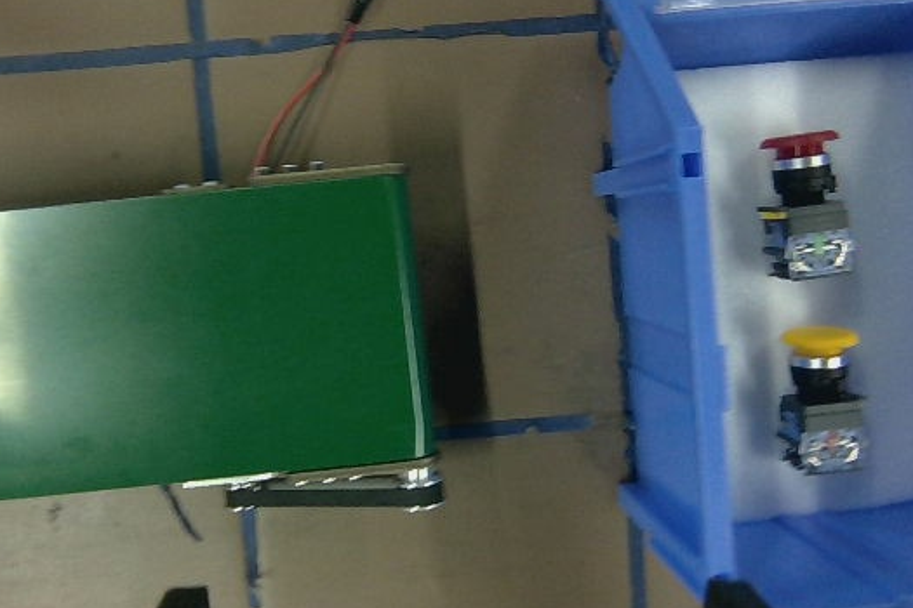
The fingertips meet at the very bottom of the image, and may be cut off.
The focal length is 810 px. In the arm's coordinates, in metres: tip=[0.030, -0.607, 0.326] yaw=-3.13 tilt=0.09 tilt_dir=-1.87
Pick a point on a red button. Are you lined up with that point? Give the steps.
Red button: pixel (799, 188)
Spot straight below the gripper: (405, 407)
Error right in the picture ≈ 0.213 m
Error up in the picture ≈ 0.112 m
Picture right, in the arm's axes = (cos(yaw), sin(yaw)) = (cos(-3.13), sin(-3.13)) = (-1.000, -0.012)
Picture up, in the arm's axes = (-sin(yaw), cos(yaw)) = (0.012, -1.000)
Move = error right × picture right + error up × picture up = 0.213 × (-1.000, -0.012) + 0.112 × (0.012, -1.000) = (-0.212, -0.115) m
Goal = tip + move = (0.030, -0.607) + (-0.212, -0.115) = (-0.182, -0.722) m
Distance to move = √((-0.212)² + (-0.115)²) = 0.241 m
Lined up (within 0.02 m)? 0.241 ≥ 0.02, so no
